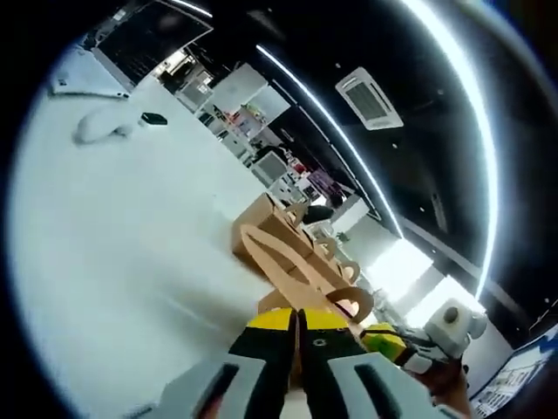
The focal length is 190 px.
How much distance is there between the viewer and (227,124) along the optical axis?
2774 millimetres

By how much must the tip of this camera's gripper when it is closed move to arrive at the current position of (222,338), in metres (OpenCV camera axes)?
(-0.058, 0.046, 0.003)

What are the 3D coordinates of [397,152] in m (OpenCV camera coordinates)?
(1.785, -1.253, 2.632)

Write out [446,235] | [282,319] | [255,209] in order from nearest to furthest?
1. [282,319]
2. [255,209]
3. [446,235]

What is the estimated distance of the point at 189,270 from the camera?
15.6cm

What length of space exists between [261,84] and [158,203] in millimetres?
5364

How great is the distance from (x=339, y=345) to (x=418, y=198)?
3.91m

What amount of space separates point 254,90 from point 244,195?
495.4 cm

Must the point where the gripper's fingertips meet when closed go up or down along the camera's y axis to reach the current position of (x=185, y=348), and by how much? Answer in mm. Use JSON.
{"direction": "down", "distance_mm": 36}

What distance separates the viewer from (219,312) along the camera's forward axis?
149 mm

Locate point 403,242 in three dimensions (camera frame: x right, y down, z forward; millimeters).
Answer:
(3114, 482, 4554)

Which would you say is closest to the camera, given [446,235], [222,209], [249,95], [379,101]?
[222,209]

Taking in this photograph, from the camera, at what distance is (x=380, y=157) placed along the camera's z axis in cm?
322.4

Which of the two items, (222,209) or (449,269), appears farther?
(449,269)

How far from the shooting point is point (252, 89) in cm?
387.6

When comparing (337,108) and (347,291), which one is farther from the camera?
(337,108)

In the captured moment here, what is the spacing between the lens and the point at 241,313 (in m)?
0.17

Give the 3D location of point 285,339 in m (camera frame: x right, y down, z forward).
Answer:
(-0.004, 0.056, 0.078)

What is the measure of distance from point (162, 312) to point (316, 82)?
3.81 metres

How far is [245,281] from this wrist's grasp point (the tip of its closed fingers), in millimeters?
121

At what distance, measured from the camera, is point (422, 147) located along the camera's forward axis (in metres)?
1.98

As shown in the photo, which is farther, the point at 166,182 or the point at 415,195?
the point at 415,195

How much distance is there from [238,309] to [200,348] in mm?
74

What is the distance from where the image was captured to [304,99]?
3810 millimetres

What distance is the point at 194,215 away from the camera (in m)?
0.23

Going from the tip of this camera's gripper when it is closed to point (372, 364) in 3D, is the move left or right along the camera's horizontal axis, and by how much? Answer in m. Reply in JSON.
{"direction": "right", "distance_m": 0.033}

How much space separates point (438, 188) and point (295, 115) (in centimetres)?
449.0
